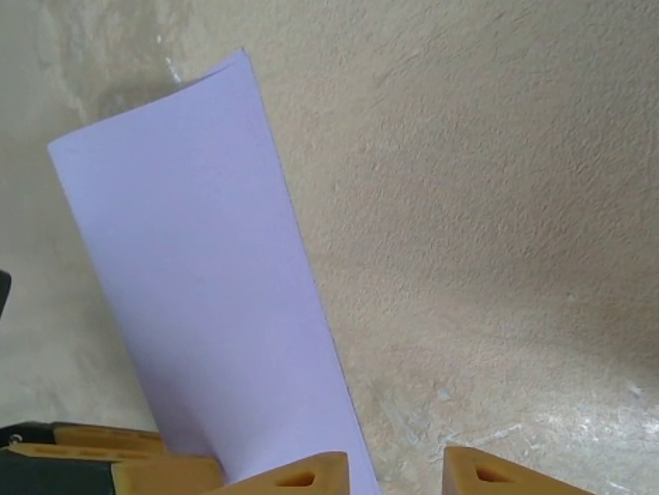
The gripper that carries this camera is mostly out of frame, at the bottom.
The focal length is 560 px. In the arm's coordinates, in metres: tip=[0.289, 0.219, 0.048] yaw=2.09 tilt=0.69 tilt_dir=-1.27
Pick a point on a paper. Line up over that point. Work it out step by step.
Paper: at (176, 192)
Going straight down, the gripper lands at: (505, 387)
Offset right in the picture ≈ -0.123 m
Offset up in the picture ≈ 0.029 m
Picture right, in the arm's axes = (cos(yaw), sin(yaw)) = (cos(2.09), sin(2.09)) = (-0.496, 0.868)
Picture up, in the arm's axes = (-sin(yaw), cos(yaw)) = (-0.868, -0.496)
Move = offset right × picture right + offset up × picture up = -0.123 × (-0.496, 0.868) + 0.029 × (-0.868, -0.496) = (0.036, -0.121) m
Target = tip + move = (0.289, 0.219) + (0.036, -0.121) = (0.325, 0.098) m
Distance to move = √(0.036² + (-0.121)²) = 0.126 m
Lined up to begin with (within 0.02 m)? 0.126 ≥ 0.02, so no
